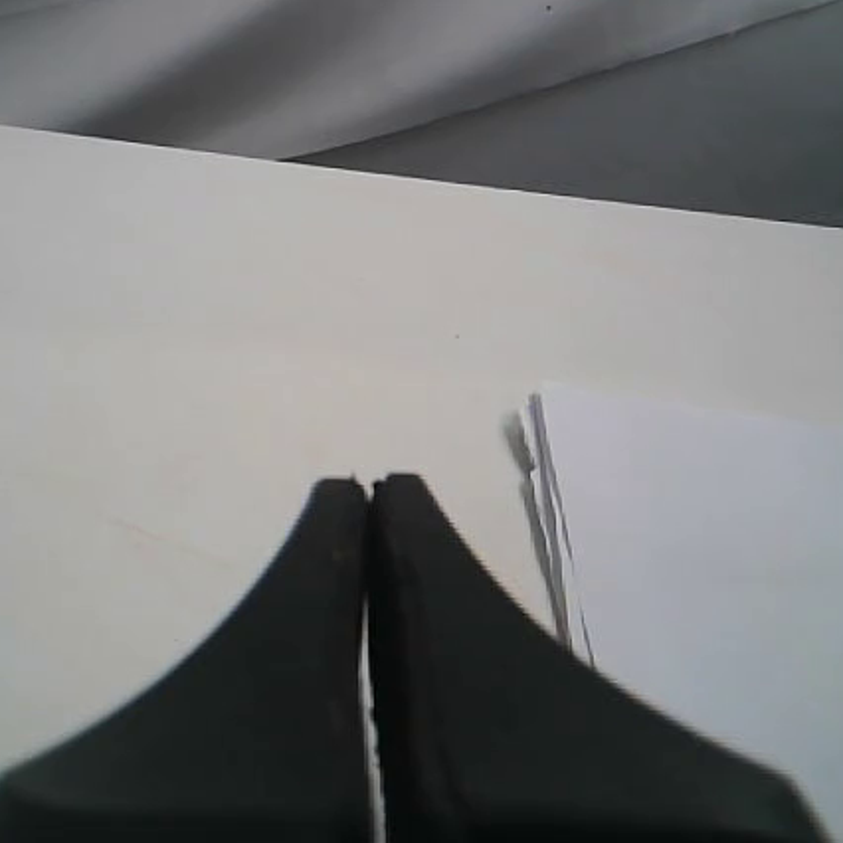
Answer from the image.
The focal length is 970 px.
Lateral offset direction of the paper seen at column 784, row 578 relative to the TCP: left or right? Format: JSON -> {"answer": "right"}
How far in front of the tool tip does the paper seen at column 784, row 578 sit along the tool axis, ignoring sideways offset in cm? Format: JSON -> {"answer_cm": 22.5}
